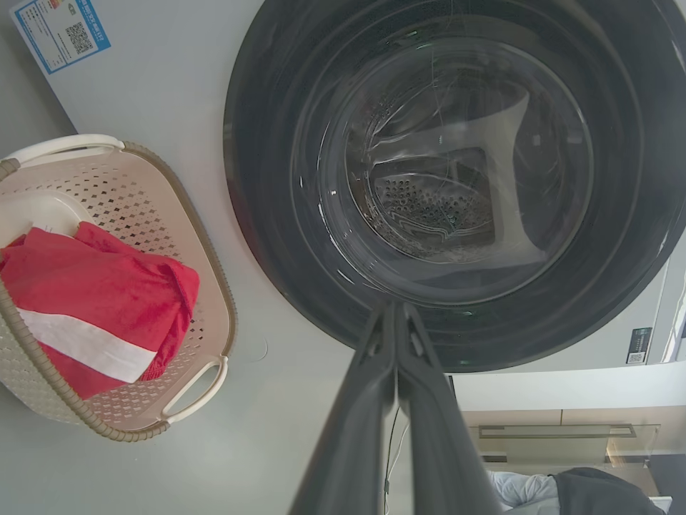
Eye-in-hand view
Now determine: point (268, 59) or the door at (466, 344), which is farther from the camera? door at (466, 344)
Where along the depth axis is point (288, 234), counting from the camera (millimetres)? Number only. 397
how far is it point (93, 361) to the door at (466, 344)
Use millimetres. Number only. 372
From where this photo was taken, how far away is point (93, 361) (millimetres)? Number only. 334
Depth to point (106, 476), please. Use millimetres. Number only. 464
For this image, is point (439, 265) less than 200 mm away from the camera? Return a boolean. False
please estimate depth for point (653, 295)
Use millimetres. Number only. 332
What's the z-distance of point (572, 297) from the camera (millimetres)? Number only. 350
